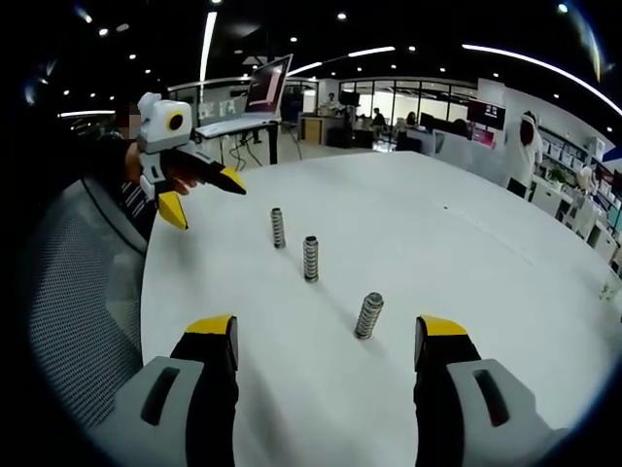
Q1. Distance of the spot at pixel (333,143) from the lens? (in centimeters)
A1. Close to 491.6cm.

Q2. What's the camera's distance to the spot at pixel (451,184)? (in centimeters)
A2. Roughly 59.2cm.

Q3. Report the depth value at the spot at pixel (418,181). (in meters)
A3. Around 0.578m.

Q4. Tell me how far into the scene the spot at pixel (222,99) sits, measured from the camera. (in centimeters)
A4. Somewhere near 444.9cm.

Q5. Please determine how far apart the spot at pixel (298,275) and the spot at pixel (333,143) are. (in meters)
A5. Approximately 5.222m.

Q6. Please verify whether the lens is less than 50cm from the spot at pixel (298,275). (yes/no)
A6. yes

